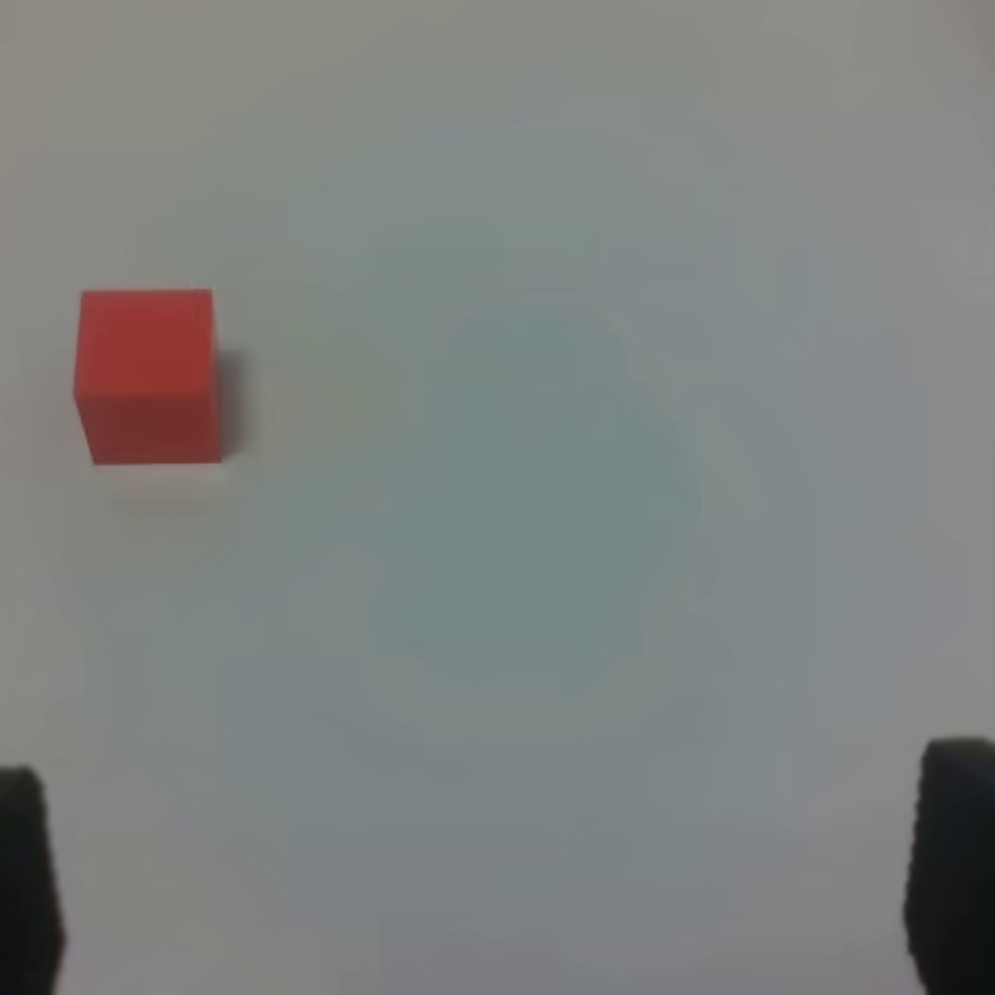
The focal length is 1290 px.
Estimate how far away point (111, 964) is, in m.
0.328
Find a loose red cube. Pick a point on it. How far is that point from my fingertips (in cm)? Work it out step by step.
Where the fingertips would meet: pixel (456, 809), depth ≈ 12.0 cm
Loose red cube: pixel (145, 377), depth ≈ 38.7 cm
Forward = object depth - fingertip depth = 38.7 - 12.0 = 26.7 cm
Right of the fingertips ≈ -8.7 cm
Down from the fingertips ≈ -6.2 cm
Distance = √(forward² + right² + down²) = √(26.7² + (-8.7)² + (-6.2)²) = 28.8 cm
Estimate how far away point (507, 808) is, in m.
0.361
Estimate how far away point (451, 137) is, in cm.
51.5
